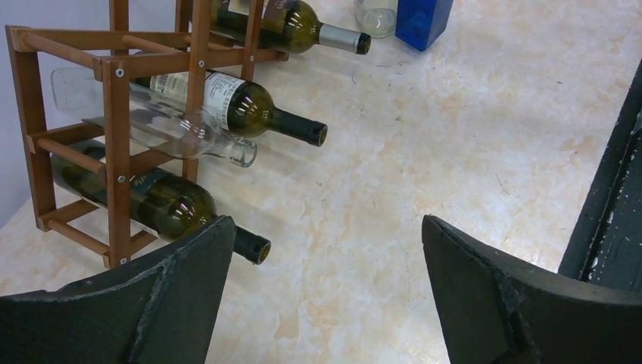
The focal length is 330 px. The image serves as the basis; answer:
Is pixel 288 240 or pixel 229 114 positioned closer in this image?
pixel 229 114

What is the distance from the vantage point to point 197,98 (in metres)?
0.381

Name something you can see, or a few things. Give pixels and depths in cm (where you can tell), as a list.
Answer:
- clear glass bottle [174,132]
- blue box [423,19]: 47.4 cm
- dark green wine bottle [163,205]: 36.1 cm
- table [423,136]: 47.5 cm
- white label [218,92]: 40.0 cm
- brown wooden lattice [118,113]: 29.3 cm

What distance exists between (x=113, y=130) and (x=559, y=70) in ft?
1.946

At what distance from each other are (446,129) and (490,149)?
6.6 centimetres

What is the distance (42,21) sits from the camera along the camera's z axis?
437mm

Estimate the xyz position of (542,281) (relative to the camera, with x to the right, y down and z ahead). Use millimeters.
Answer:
(51, 24, 77)

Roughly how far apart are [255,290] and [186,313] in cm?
33.9

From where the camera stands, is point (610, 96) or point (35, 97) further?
point (610, 96)

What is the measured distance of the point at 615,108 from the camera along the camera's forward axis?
45.7cm

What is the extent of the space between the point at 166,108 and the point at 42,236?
33.4 cm

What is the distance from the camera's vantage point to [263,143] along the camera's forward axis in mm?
501

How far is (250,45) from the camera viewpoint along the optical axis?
446 mm

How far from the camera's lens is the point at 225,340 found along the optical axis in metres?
0.399

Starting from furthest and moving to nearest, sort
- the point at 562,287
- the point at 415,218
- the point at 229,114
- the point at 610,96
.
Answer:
the point at 610,96 > the point at 415,218 > the point at 229,114 > the point at 562,287

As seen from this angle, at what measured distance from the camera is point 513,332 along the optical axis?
77 millimetres

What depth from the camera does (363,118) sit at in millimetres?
498

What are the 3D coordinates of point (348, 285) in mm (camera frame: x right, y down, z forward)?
(28, 129, 408)
